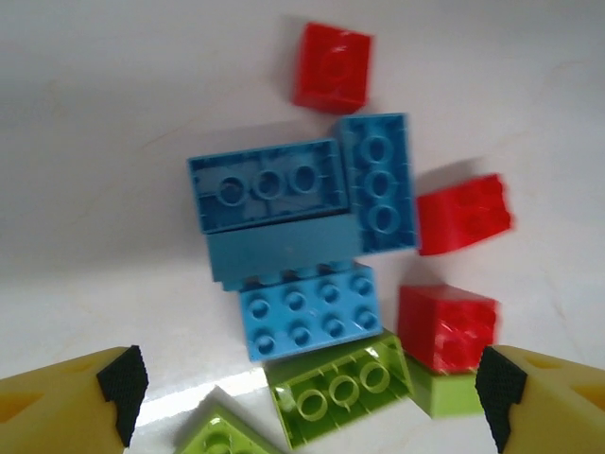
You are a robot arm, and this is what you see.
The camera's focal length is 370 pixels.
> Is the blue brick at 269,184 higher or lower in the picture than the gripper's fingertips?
Higher.
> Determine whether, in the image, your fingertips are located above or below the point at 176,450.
Above.
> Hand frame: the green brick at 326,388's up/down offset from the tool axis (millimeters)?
Down by 71 millimeters.
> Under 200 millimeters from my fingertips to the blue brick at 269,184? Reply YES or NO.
YES.
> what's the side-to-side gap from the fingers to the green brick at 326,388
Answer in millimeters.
Right by 9 millimeters.
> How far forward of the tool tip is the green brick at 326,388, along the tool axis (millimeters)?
~54 millimeters.
